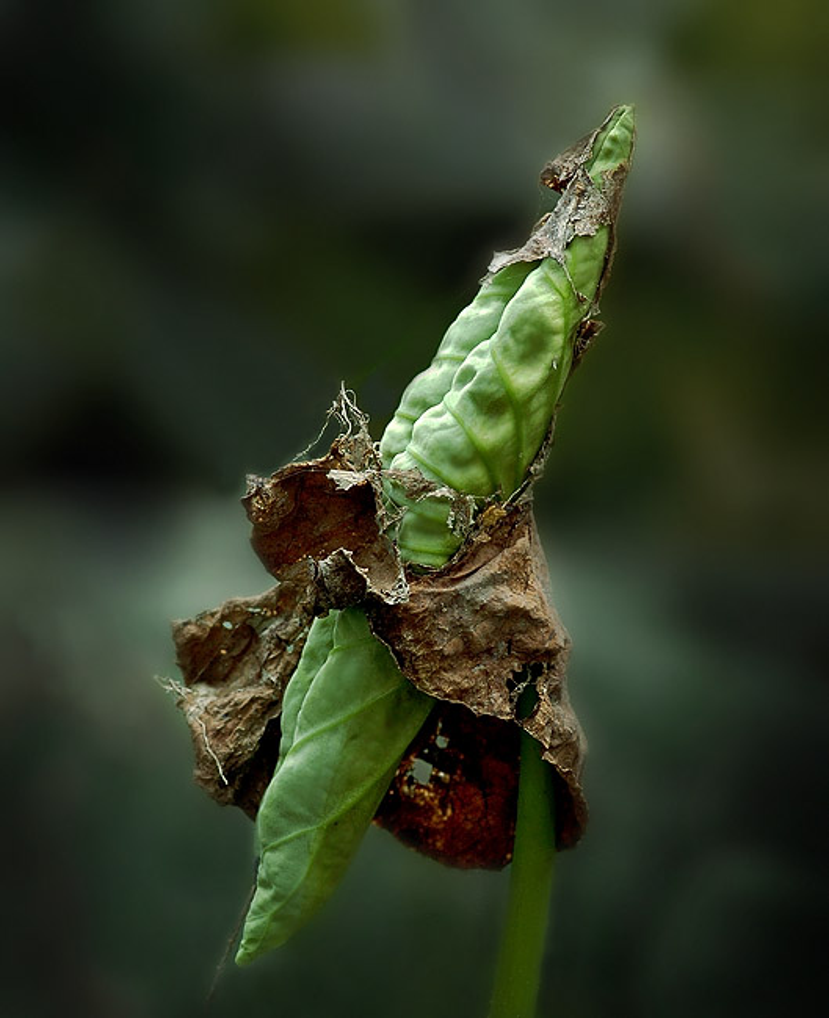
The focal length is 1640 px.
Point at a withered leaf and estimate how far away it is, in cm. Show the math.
Pixel: (494, 642)
Opposite edges: (456, 558), (579, 837)
Span in the image = sqrt((579 - 456)^2 + (837 - 558)^2) = 305 px
Real span ≈ 2.7 cm
Distance from the camera = focal length * real span / span in the image = 1640 * 2.7 / 305 = 14.5 cm
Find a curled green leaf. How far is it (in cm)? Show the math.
Pixel: (514, 351)
Opposite edges: (408, 558), (630, 110)
Span in the image = sqrt((630 - 408)^2 + (558 - 110)^2) = 500 px
Real span ≈ 4.4 cm
Distance from the camera = focal length * real span / span in the image = 1640 * 4.4 / 500 = 14.4 cm
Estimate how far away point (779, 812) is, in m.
0.189
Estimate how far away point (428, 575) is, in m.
0.145
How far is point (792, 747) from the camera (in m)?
0.193
